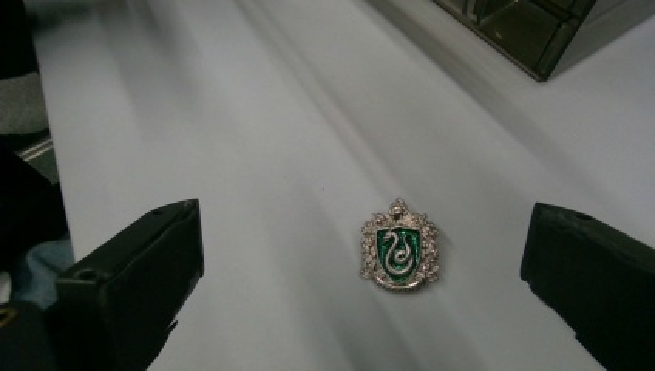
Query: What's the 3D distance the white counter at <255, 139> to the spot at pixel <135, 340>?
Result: Somewhere around 141mm.
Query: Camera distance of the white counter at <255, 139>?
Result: Roughly 191mm.
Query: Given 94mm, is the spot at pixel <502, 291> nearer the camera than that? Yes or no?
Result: no
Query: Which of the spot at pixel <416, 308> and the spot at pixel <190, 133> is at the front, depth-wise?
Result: The spot at pixel <416, 308> is nearer the lens.
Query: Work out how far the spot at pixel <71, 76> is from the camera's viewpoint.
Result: Maybe 241mm.
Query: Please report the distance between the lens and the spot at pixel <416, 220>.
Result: Looks like 142mm.
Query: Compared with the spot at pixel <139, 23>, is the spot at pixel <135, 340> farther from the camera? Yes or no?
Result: no
